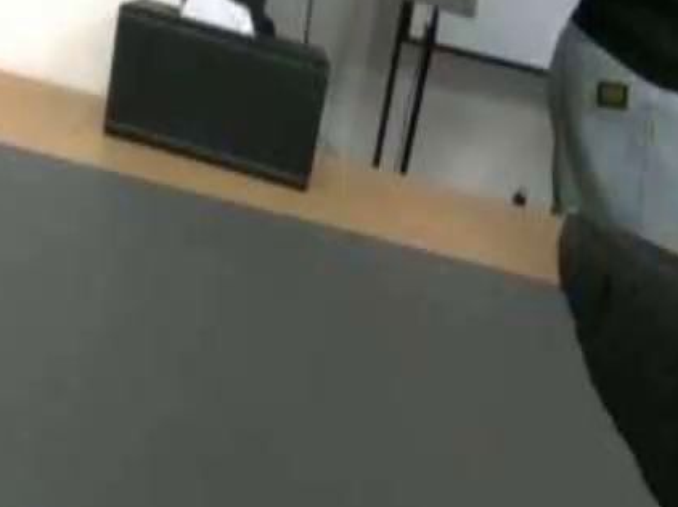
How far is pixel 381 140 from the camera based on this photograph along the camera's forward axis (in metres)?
2.998

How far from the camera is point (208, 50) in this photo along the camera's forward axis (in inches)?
28.39

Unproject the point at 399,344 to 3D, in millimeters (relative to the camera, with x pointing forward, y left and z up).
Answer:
(512, -36, -43)

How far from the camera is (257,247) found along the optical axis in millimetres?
577

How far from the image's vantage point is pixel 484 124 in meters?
3.100

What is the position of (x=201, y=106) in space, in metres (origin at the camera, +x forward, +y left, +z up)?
(0.732, 0.131, 0.105)

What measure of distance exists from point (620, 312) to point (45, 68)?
2.550 ft

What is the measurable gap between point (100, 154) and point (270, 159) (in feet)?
0.544

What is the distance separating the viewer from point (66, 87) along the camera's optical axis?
807mm

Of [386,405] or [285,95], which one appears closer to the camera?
[386,405]

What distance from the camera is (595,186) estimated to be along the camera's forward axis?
1.452 meters

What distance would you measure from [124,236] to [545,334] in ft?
1.012

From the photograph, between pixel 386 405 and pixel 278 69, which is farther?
pixel 278 69

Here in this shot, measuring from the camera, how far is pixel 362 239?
2.172 feet

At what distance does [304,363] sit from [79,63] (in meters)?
0.481

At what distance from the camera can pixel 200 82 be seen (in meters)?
0.727

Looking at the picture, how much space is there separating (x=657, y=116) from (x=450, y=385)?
1.034 metres

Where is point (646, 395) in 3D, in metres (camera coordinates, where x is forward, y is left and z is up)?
(0.120, -0.042, -0.015)

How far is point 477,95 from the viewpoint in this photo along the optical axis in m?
3.058

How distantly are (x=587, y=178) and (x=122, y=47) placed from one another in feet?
3.244
